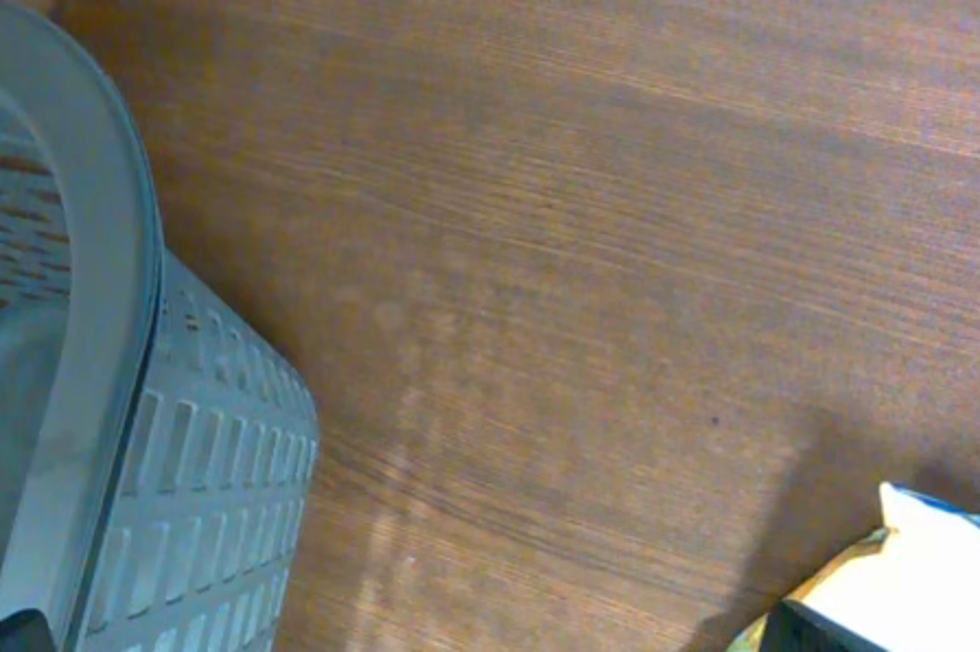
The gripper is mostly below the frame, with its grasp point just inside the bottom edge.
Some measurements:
**Question:** The grey perforated plastic basket at 14,436: still ahead of the fingertips after they advance 0.8 m in the direction they face?
A: No B: Yes
**Answer:** A: No

**Question:** For alignment with the grey perforated plastic basket at 14,436, would you move the gripper left or right?
A: left B: right
**Answer:** A: left

